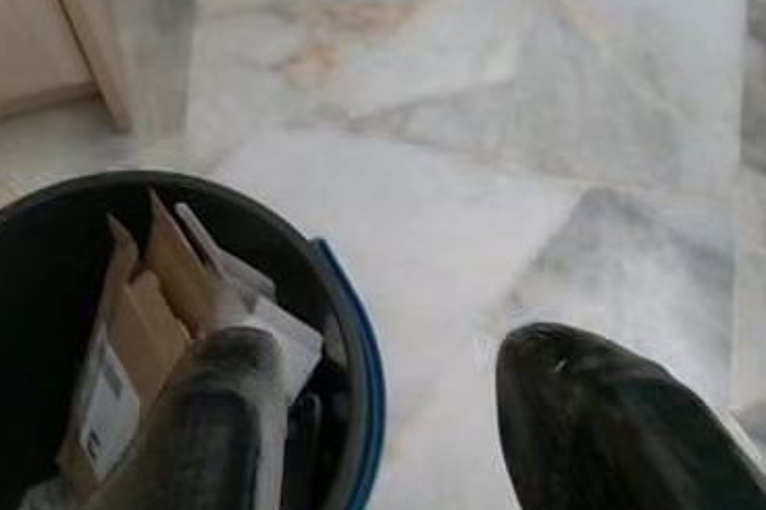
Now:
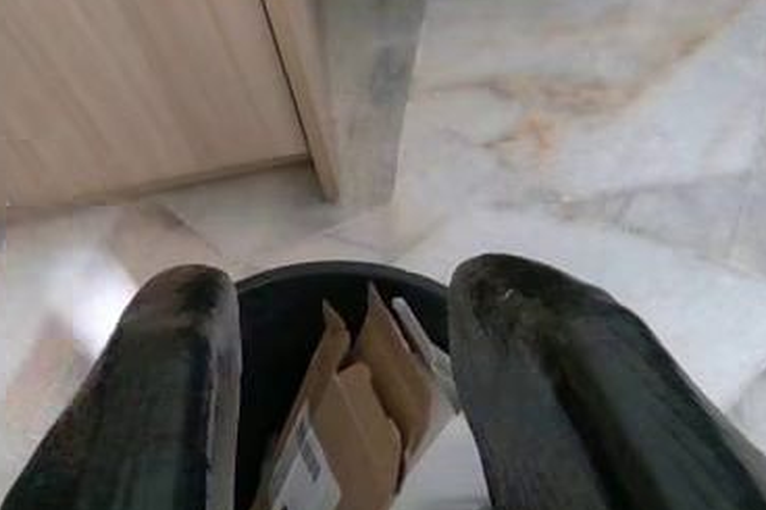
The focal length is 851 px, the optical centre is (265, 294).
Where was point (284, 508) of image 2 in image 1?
[92, 433]
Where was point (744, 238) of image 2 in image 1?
[512, 141]
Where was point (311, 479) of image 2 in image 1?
[114, 397]
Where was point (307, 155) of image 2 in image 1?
[93, 85]
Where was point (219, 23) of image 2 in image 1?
out of view
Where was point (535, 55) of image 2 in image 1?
out of view
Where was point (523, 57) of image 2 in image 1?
out of view
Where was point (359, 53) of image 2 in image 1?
out of view
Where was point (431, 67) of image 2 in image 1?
out of view
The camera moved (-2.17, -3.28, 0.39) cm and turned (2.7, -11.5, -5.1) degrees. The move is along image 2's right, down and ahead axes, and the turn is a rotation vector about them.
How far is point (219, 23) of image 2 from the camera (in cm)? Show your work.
In image 1: out of view, so can't triangulate
Depth ≈ 70.1 cm
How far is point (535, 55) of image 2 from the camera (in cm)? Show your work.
In image 1: out of view, so can't triangulate
Depth ≈ 94.4 cm
